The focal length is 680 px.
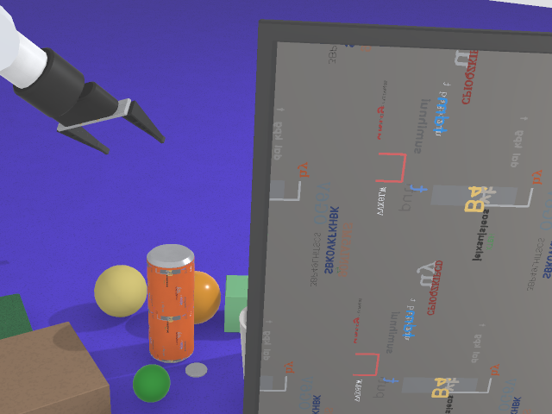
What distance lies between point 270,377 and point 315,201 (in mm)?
113

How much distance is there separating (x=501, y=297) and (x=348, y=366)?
0.312 feet

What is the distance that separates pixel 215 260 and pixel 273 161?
706mm

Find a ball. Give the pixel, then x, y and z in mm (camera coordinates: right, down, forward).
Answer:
(120, 291), at (-193, 104, 840)

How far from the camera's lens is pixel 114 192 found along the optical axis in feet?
4.117

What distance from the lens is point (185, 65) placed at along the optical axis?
2307 mm

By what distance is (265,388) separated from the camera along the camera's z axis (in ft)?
1.296

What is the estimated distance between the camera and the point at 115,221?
114.2cm

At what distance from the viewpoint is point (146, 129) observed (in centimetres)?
93.3

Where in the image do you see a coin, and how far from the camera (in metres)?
(196, 370), 0.781 metres

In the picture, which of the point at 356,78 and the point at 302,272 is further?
the point at 302,272

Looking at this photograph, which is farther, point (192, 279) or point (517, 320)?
point (192, 279)

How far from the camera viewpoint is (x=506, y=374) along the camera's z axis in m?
0.400

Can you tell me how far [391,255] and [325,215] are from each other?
44 millimetres

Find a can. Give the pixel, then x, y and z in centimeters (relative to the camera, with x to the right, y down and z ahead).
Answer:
[171,302], at (-11.7, 10.7, 75.6)

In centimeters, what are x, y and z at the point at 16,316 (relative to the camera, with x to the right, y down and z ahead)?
(-31.2, 13.3, 81.5)

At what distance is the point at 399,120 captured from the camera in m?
0.334

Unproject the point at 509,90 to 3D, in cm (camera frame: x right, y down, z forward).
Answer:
(11.4, -5.7, 33.0)

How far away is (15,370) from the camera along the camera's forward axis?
2.294 ft

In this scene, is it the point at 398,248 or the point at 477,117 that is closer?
the point at 477,117
